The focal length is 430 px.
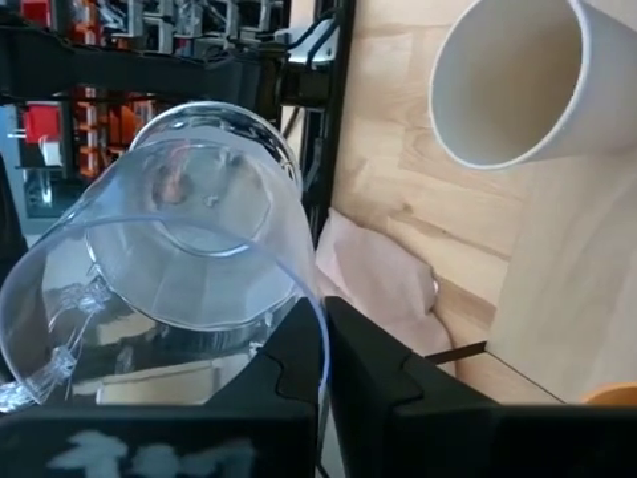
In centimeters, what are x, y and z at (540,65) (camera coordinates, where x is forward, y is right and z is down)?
(24.5, 12.0, -9.4)

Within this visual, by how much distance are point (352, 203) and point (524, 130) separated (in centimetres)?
33.6

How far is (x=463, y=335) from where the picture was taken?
42.7 centimetres

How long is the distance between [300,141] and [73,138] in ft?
5.543

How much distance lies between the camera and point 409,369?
69 millimetres

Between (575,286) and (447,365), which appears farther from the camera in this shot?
(447,365)

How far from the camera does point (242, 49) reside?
19.94 inches

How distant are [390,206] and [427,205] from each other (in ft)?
0.193

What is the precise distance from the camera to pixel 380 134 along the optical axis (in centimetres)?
51.8

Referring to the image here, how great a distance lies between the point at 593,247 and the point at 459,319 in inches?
6.73

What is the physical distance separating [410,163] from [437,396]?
436mm

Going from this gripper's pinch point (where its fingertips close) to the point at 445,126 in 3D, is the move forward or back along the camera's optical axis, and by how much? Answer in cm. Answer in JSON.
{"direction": "forward", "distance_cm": 12.7}

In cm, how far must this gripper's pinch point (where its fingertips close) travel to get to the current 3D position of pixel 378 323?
35.5

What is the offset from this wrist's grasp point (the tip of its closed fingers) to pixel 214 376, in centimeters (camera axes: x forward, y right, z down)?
(1.0, -2.9, 2.0)

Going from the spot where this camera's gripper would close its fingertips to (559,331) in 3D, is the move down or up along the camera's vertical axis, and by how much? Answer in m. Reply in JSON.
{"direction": "down", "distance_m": 0.042}

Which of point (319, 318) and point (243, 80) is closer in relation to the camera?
point (319, 318)

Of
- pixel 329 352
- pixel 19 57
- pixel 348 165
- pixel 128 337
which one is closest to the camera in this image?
pixel 329 352

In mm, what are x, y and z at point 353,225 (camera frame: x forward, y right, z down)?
(525, 41, -17)

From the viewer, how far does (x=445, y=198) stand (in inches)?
17.26

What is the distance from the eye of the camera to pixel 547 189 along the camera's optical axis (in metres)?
0.302

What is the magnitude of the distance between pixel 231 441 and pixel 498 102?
25.4 cm

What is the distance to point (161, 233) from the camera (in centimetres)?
12.6

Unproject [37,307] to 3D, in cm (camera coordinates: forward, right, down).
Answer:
(10.3, -7.2, 1.8)

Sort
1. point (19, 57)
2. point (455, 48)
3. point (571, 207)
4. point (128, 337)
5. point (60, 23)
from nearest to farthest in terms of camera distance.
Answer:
point (128, 337), point (455, 48), point (571, 207), point (19, 57), point (60, 23)

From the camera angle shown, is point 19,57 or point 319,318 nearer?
point 319,318

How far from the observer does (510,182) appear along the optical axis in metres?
0.374

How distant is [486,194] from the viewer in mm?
395
